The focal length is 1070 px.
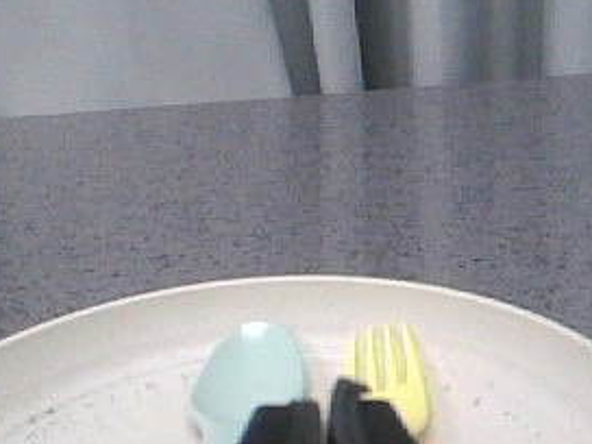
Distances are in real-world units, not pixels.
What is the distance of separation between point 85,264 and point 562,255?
0.188 meters

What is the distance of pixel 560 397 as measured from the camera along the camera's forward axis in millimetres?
284

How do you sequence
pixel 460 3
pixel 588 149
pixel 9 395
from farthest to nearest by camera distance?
1. pixel 460 3
2. pixel 588 149
3. pixel 9 395

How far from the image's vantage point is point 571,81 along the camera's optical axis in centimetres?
63.8

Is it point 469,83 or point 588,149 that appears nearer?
point 588,149

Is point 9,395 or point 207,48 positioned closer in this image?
point 9,395

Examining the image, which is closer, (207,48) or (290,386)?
(290,386)

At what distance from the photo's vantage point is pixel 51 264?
0.438 m

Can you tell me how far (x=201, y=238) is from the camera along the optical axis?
449 millimetres

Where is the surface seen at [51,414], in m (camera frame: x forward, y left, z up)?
(0.307, 0.070, -0.055)

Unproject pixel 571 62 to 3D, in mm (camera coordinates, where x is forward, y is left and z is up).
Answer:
(642, -165, 96)

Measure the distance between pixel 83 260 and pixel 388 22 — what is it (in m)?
0.285

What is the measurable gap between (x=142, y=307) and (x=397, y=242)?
0.441ft

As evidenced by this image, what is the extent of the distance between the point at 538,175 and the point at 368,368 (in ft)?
0.681

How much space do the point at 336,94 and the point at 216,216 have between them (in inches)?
7.89

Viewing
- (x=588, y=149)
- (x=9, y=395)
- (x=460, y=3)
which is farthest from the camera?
(x=460, y=3)

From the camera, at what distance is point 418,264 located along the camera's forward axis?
0.407m

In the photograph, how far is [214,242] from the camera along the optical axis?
1.461ft

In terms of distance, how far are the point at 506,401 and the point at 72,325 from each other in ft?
0.420

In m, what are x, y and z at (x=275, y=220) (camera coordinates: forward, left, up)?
(0.461, 0.009, 0.000)

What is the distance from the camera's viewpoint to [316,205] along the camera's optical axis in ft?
1.561

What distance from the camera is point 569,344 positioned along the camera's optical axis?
0.933 feet

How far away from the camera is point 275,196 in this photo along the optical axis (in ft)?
1.606
